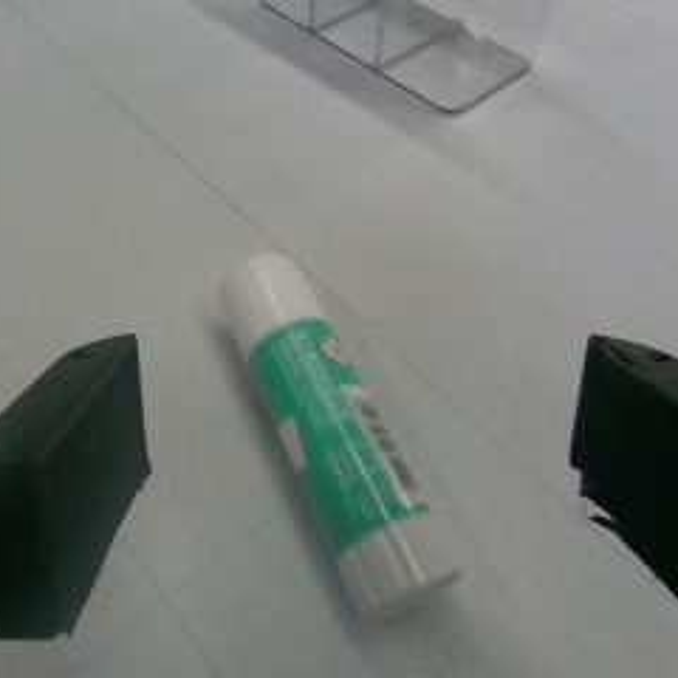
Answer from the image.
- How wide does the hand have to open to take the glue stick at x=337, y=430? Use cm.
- 2.4 cm.
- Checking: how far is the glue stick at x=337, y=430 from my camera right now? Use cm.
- 14.4 cm.
